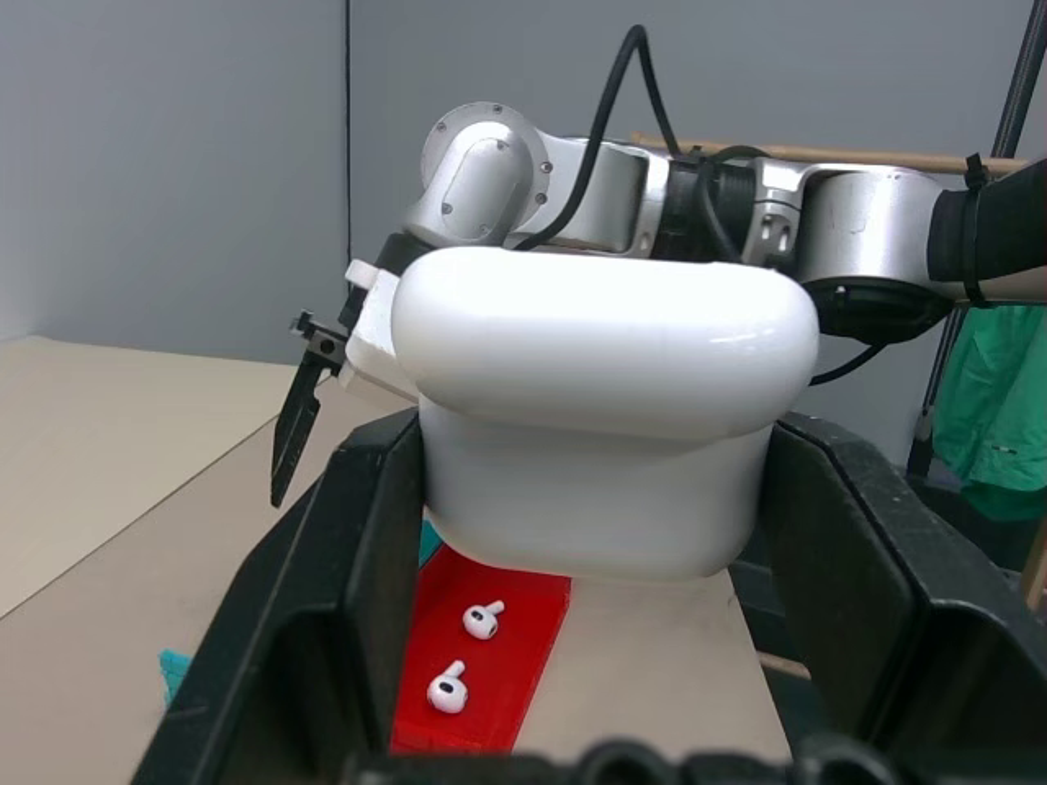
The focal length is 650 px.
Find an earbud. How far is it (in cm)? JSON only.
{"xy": [449, 695], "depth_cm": 28.7}
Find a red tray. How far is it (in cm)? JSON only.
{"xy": [507, 663], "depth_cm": 31.7}
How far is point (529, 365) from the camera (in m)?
0.077
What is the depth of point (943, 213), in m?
0.293
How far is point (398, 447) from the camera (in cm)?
8.6
